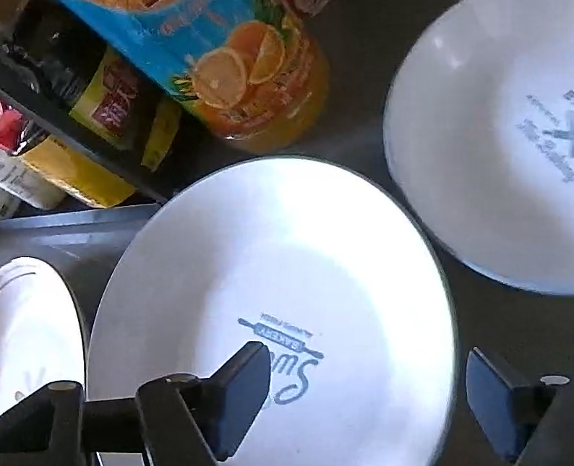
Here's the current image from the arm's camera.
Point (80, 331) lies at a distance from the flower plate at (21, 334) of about 11cm.
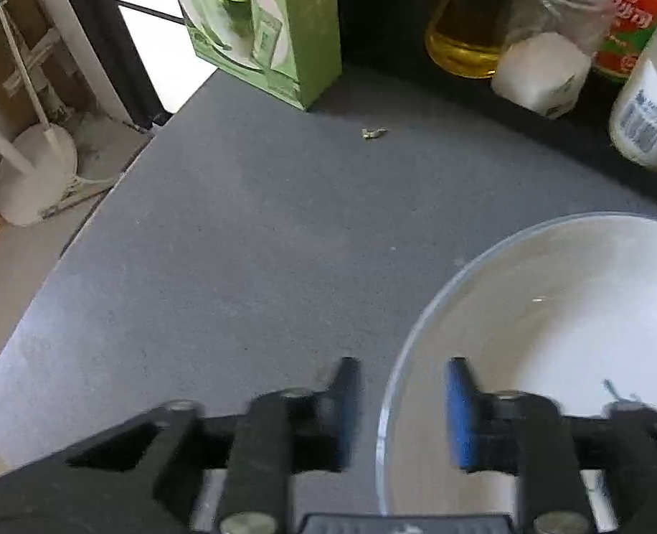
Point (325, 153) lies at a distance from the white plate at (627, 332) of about 18cm.
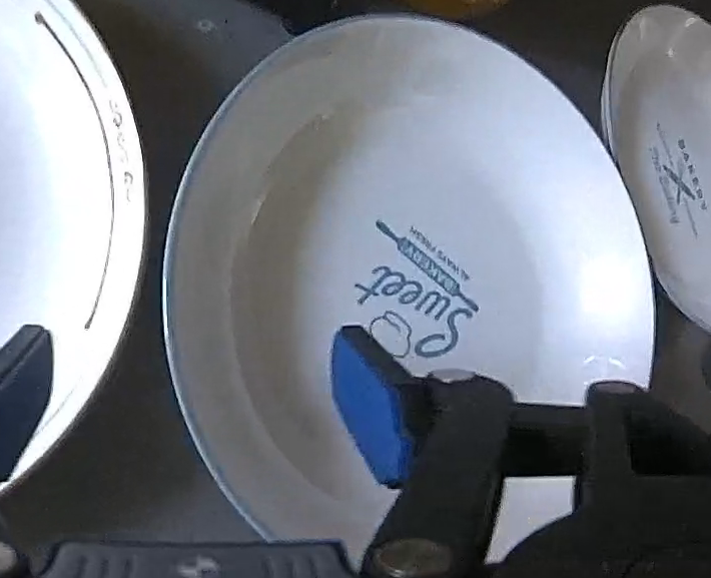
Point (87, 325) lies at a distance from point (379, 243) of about 12cm.
